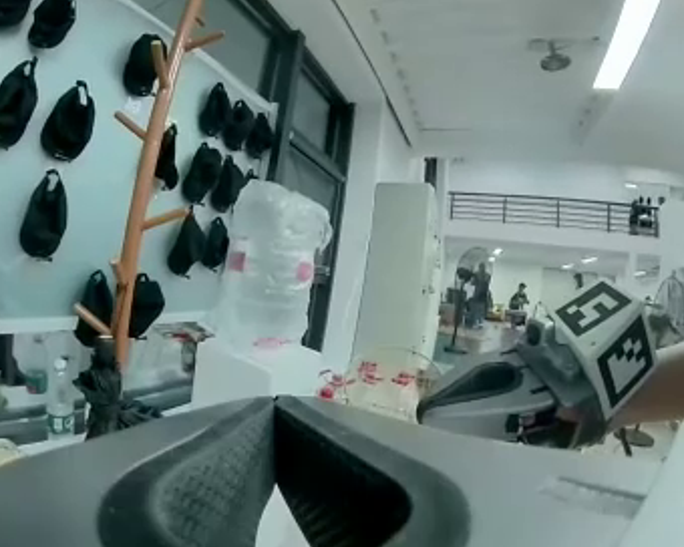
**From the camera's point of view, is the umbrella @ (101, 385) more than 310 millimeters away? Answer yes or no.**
Yes

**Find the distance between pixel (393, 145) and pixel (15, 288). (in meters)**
2.983

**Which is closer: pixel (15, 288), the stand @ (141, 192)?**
stand @ (141, 192)

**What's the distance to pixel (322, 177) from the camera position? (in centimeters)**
220.0

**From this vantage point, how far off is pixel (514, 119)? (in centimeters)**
291.9

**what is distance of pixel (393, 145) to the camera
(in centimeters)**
282.9

